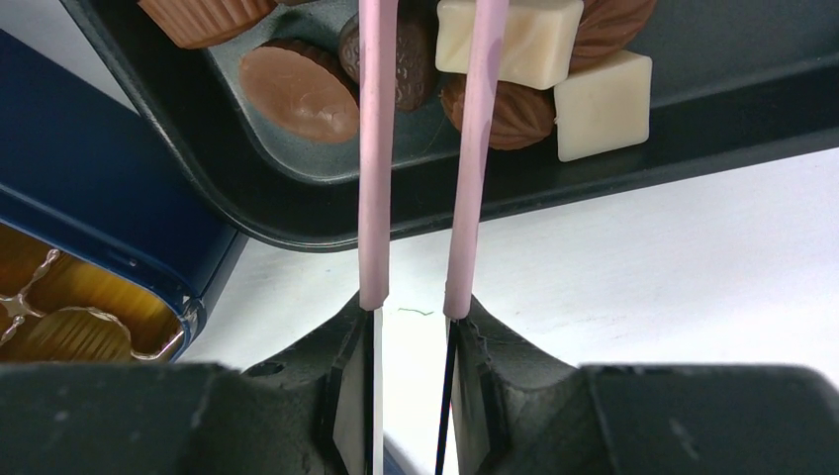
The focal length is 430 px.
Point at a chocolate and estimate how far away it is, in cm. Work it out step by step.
Location: (298, 88)
Edge pixels: (283, 127), (321, 51)
Span in pixels = √((321 − 283)² + (127 − 51)²) = 85 px
Physical span ≈ 2.5 cm
Depth = focal length × physical span ÷ span in pixels = 430 × 2.5 ÷ 85 = 12.6 cm
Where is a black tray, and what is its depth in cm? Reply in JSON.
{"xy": [744, 53], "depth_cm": 13.2}
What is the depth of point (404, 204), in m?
0.150
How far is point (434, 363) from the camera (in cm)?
23.5
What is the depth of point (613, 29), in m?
0.114
